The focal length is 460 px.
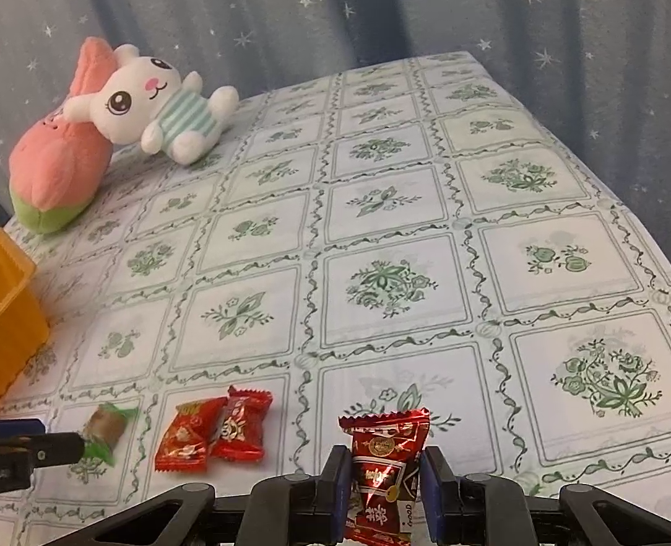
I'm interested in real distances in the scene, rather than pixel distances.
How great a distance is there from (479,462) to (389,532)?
7.3cm

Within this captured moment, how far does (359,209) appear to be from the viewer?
0.34 m

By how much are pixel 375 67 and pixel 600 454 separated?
581mm

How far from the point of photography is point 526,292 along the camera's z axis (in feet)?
0.79

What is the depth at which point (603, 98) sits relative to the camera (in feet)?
1.96

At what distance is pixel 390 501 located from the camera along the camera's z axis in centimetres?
12.4

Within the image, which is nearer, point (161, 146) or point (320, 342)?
point (320, 342)

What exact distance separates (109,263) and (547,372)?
0.38 m

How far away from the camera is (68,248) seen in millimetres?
473

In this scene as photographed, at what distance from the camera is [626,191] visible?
681 millimetres

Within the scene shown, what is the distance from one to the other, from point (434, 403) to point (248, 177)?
30.0 centimetres

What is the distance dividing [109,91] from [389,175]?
1.121 ft

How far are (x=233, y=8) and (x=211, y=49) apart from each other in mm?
81

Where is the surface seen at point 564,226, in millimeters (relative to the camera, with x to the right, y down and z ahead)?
(143, -33, 268)

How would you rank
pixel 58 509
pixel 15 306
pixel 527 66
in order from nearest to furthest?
pixel 58 509
pixel 15 306
pixel 527 66

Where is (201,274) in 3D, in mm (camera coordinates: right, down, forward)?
(-100, -1, 338)

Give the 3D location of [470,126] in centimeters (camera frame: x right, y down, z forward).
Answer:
(11.7, -13.5, 39.0)

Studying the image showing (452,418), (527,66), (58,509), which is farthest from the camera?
(527,66)

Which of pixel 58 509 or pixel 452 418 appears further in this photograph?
pixel 58 509

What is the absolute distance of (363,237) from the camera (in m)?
0.31

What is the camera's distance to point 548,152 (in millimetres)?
330

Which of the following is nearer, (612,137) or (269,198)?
(269,198)

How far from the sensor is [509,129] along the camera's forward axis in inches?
14.53
